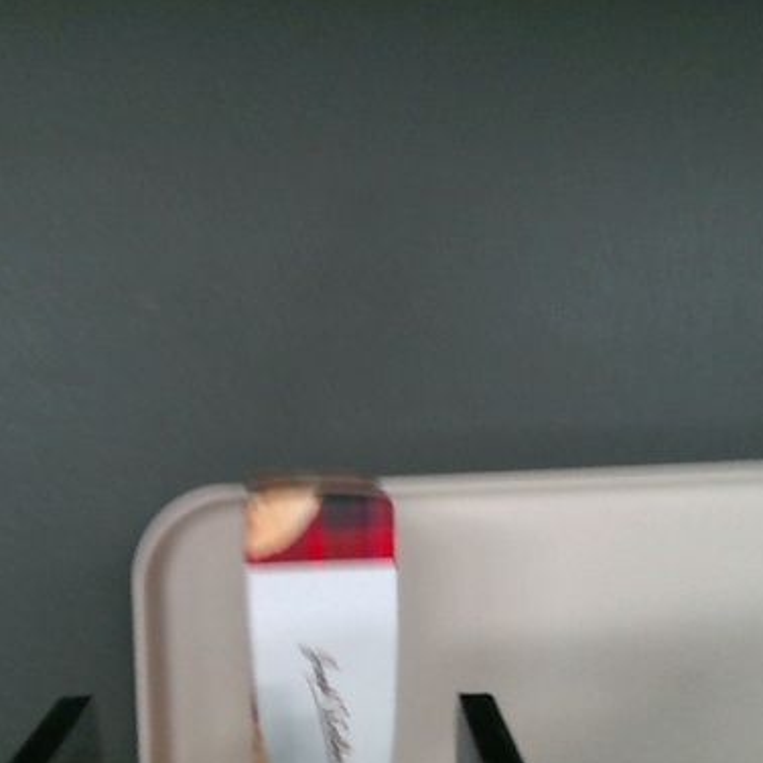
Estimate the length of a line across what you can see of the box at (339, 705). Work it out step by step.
Real size: about 3.3 cm
Edges: (254, 705), (394, 705)
Size in pixels = 394 - 254 = 140 px
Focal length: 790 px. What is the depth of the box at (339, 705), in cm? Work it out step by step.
Distance = focal length * real size / size in pixels = 790 * 3.3 / 140 = 18.6 cm
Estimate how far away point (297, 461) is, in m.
0.290
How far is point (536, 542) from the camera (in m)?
0.294
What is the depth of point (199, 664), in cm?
28.1
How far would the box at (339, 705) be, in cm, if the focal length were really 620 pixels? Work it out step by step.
Distance = focal length * real size / size in pixels = 620 * 3.3 / 140 = 14.6 cm
